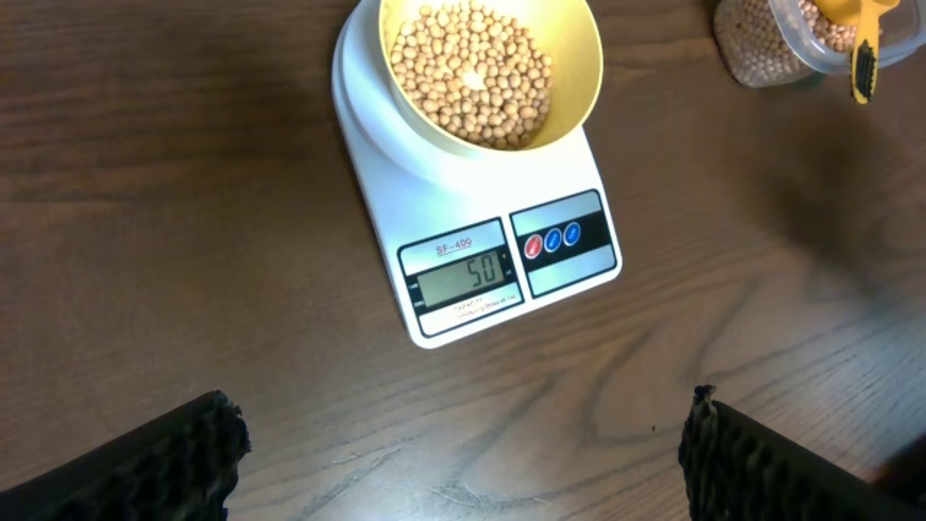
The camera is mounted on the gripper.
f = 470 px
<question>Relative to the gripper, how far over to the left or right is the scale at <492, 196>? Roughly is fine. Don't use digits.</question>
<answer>right fifteen millimetres</answer>
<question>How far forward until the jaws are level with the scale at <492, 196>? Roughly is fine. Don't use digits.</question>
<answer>two hundred three millimetres</answer>
